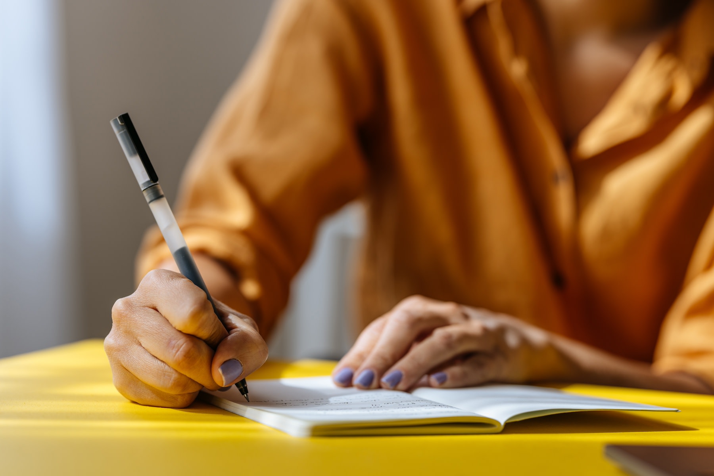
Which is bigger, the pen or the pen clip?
the pen
